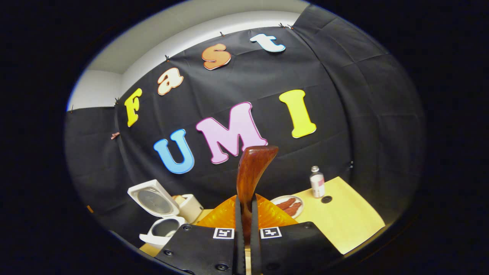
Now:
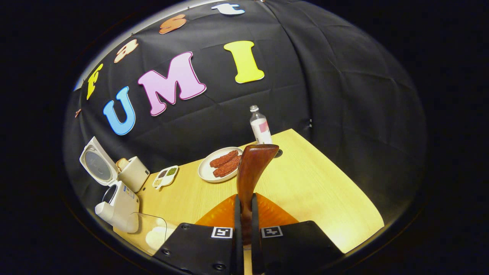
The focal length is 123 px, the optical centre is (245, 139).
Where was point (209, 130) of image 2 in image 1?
[268, 178]
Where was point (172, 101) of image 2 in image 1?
[235, 153]
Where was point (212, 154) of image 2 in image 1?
[273, 200]
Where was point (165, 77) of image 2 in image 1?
[227, 128]
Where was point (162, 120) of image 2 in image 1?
[221, 167]
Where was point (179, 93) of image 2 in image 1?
[241, 146]
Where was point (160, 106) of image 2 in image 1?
[222, 156]
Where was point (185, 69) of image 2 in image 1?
[247, 123]
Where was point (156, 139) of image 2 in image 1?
[214, 182]
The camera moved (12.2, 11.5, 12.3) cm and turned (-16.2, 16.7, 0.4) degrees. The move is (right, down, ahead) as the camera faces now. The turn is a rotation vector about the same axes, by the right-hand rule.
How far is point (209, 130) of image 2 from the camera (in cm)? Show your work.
Same point in image 1: (268, 178)
Lens distortion: too large to triangulate
Depth by eye ≈ 63.8 cm
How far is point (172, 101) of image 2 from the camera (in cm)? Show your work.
Same point in image 1: (235, 153)
Lens distortion: too large to triangulate
Depth by eye ≈ 53.3 cm
